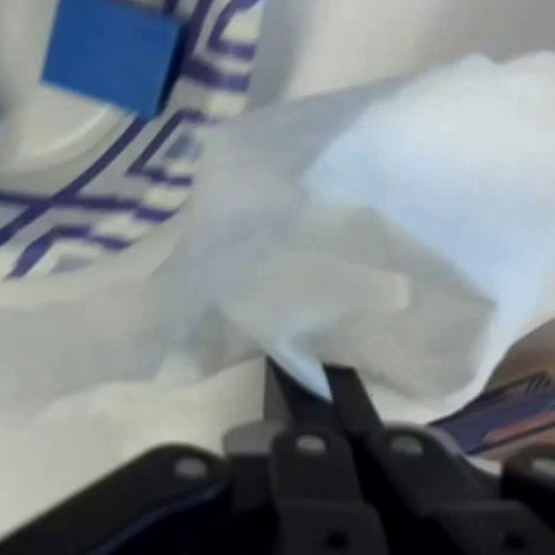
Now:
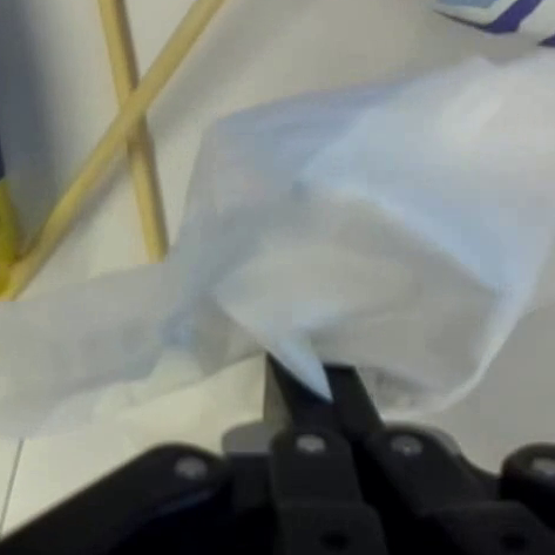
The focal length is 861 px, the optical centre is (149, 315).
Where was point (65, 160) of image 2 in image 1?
out of view
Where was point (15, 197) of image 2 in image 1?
out of view
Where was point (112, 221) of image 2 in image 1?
out of view
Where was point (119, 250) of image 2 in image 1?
out of view
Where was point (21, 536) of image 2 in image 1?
on the gripper
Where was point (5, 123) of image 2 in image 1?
out of view
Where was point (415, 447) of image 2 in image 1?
on the gripper
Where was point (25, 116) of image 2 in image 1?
out of view
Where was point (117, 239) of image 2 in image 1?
out of view
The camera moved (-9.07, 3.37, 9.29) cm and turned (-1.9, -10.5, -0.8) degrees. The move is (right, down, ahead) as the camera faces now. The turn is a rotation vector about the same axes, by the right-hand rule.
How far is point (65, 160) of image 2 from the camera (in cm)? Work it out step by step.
Same point in image 1: out of view, so can't triangulate
Depth ≈ 23.9 cm
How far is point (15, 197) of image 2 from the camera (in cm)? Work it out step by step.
Same point in image 1: out of view, so can't triangulate
Depth ≈ 24.4 cm
